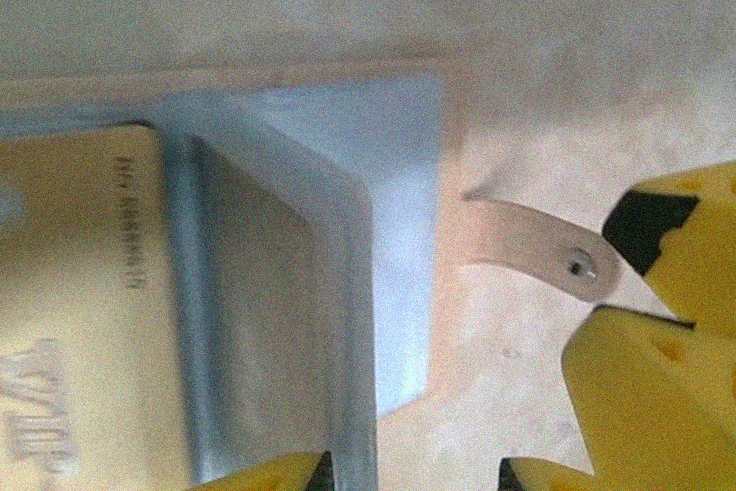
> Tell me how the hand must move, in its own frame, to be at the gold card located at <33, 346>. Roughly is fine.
left by 7 cm; up by 0 cm; forward by 3 cm
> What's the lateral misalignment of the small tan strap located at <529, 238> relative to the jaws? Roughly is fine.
right by 3 cm
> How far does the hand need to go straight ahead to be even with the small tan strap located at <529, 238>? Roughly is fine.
11 cm
